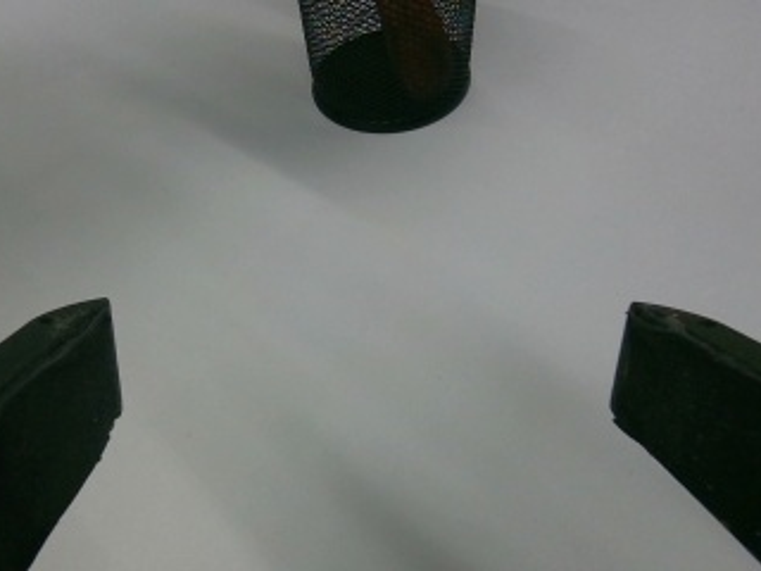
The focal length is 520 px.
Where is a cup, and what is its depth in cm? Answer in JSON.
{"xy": [391, 60], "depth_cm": 22.8}
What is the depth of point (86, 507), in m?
0.172
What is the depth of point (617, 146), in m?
0.227
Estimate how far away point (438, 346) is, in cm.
18.7
